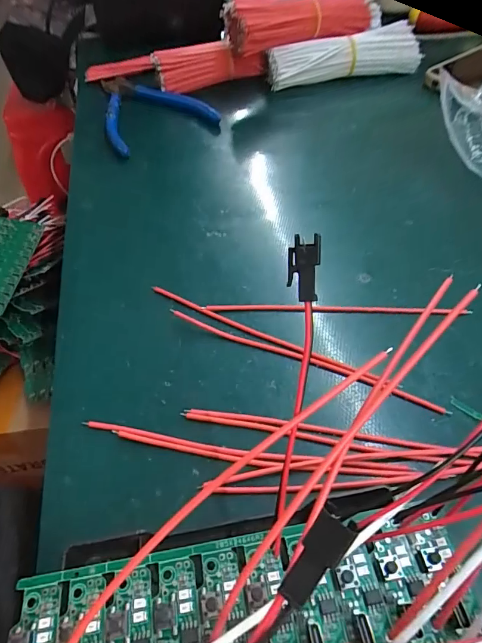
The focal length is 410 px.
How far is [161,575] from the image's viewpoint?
131 millimetres

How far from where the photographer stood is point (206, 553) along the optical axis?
5.30 inches

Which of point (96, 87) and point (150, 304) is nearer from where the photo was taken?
point (150, 304)

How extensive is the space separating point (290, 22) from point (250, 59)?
1.96 inches

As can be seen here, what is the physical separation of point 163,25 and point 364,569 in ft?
1.790

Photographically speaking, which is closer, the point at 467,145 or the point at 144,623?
the point at 144,623

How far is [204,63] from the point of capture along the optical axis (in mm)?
379

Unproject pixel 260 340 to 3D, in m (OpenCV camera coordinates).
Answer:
(0.010, 0.010, 0.216)

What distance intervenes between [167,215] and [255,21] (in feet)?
0.690

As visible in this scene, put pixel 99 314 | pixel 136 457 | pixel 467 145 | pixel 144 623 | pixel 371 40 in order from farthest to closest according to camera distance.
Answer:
pixel 371 40 > pixel 467 145 > pixel 99 314 > pixel 136 457 > pixel 144 623

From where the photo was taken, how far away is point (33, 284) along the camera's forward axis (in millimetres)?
522

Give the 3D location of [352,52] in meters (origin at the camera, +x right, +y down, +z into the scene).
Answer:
(0.102, -0.245, 0.372)

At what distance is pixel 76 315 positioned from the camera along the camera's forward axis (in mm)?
234

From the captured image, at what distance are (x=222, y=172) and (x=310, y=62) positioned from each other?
0.155m

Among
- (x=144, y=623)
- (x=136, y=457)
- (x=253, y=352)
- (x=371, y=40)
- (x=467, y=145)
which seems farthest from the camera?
(x=371, y=40)

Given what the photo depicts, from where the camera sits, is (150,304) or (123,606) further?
(150,304)

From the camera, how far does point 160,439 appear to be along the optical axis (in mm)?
183

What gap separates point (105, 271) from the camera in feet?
0.835

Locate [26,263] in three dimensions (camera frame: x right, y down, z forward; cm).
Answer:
(-26.5, -7.2, 50.3)

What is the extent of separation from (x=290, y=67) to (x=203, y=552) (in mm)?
400

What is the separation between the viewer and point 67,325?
229 mm

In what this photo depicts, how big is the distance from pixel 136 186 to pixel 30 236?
286mm

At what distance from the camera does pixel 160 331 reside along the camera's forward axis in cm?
22.7
